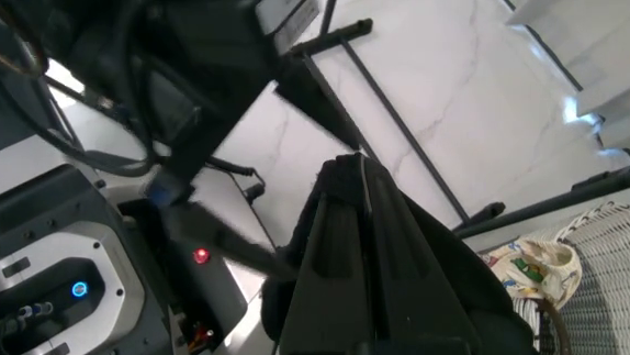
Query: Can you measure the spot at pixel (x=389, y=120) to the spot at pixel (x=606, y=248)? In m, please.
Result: roughly 0.635m
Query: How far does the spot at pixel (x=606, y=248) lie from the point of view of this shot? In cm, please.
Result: About 67.7cm from the camera.
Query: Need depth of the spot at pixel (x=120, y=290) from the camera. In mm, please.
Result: Maybe 397mm.
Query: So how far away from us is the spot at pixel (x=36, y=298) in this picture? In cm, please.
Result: 39.8cm, roughly.
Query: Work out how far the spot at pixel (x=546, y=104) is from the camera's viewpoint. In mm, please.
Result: About 1233mm from the camera.
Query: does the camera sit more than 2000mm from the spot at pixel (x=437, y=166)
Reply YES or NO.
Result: NO
